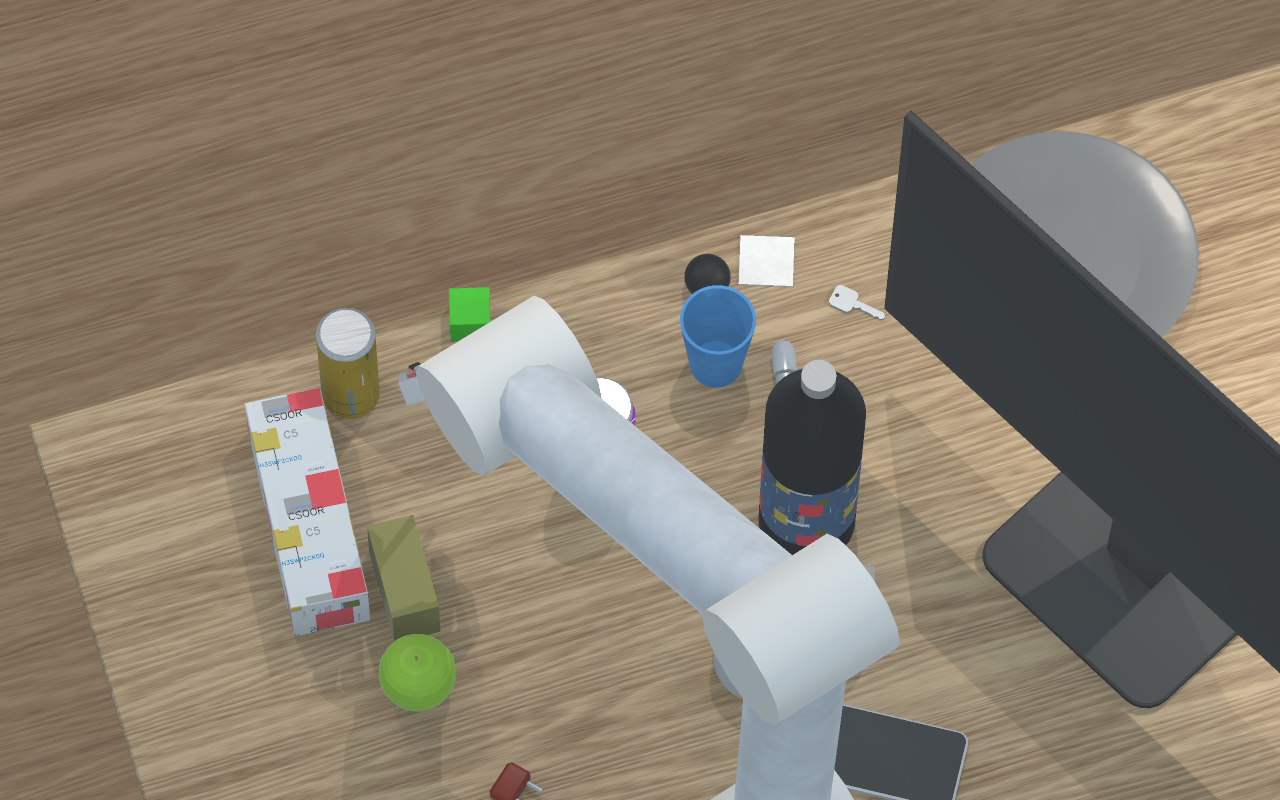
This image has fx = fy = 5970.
Question: the box at 307,512 further than 900cm from cam
Reply YES or NO.
Answer: NO

Question: How much distance separates the camera from the cup at 717,333?
Answer: 547cm

Question: What's the depth to the bottle at 811,457?
Answer: 518cm

Question: Tell me how far into the scene the ball at 706,272 sits, measured from the camera.
Answer: 547cm

Question: Pick the farther one: pixel 535,590 or pixel 442,132.
Answer: Pixel 442,132

Question: What's the distance between the box at 307,512 and the bottle at 811,457?
Answer: 48cm

